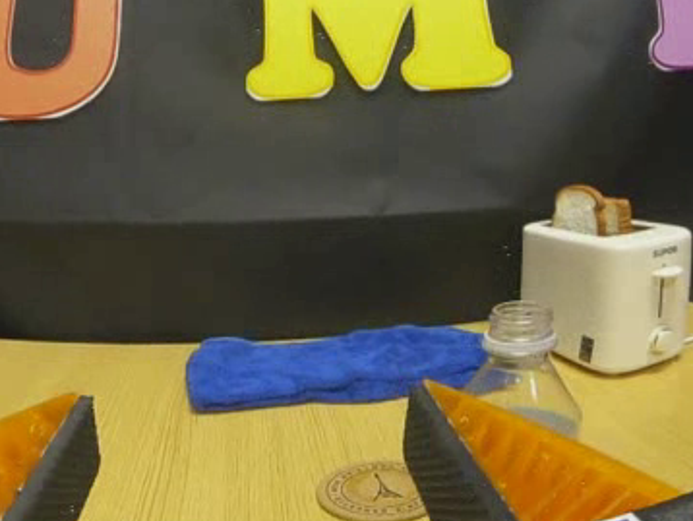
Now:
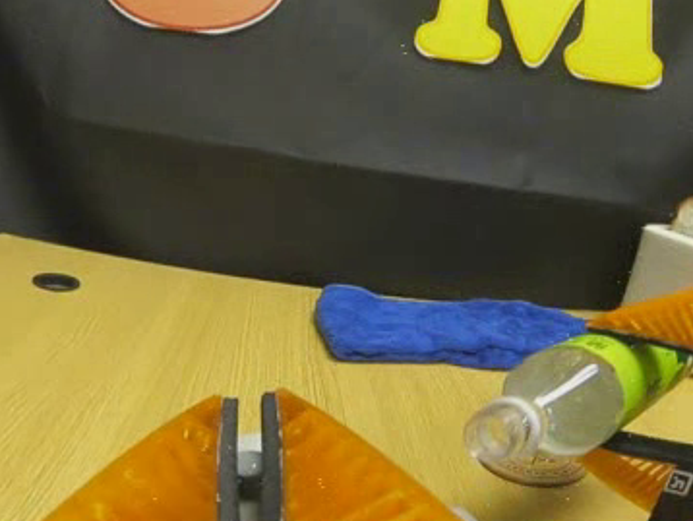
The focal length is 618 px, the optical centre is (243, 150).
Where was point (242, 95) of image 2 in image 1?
[92, 170]
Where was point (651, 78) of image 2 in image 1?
[500, 74]
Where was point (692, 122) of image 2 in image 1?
[556, 109]
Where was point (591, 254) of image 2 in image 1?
[478, 266]
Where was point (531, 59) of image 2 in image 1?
[367, 81]
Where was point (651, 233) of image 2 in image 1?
[530, 233]
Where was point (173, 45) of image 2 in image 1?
[22, 135]
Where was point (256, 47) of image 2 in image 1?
[97, 123]
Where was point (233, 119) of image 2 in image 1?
[87, 193]
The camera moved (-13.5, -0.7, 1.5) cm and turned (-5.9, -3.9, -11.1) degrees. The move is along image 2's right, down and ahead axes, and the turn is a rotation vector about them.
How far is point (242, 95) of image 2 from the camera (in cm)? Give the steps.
Same point in image 1: (92, 170)
Lens distortion: too large to triangulate
Depth by eye: about 77.3 cm
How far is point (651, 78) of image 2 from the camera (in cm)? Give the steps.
Same point in image 1: (500, 74)
Lens distortion: too large to triangulate
Depth by eye: about 67.8 cm
